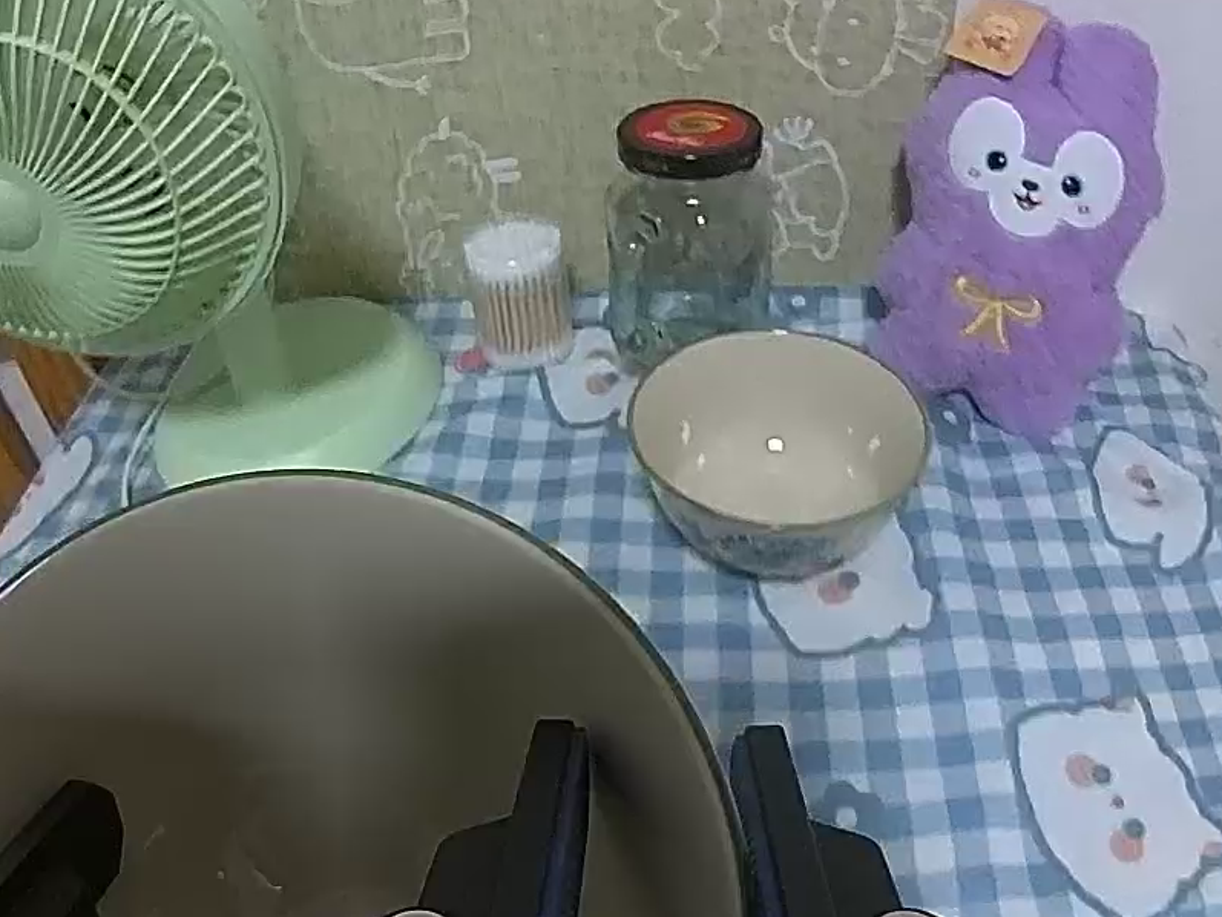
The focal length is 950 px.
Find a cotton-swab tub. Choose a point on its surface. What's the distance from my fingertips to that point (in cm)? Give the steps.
Where the fingertips would meet: at (661, 777), depth ~ 12.9 cm
Cotton-swab tub: at (519, 293), depth ~ 48.5 cm
Forward = object depth - fingertip depth = 48.5 - 12.9 = 35.6 cm
Right of the fingertips ~ -7.2 cm
Down from the fingertips ~ -15.4 cm
Straight-line distance = sqrt(forward**2 + right**2 + down**2) = sqrt(35.6**2 + (-7.2)**2 + (-15.4)**2) = 39.5 cm
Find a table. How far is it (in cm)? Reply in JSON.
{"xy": [1044, 661], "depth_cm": 37.9}
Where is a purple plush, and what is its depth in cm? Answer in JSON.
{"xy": [1021, 232], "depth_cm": 42.0}
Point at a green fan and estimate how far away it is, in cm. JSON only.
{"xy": [63, 186], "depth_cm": 27.4}
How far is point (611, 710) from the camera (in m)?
0.111
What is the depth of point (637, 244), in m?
0.448
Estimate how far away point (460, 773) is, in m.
0.135
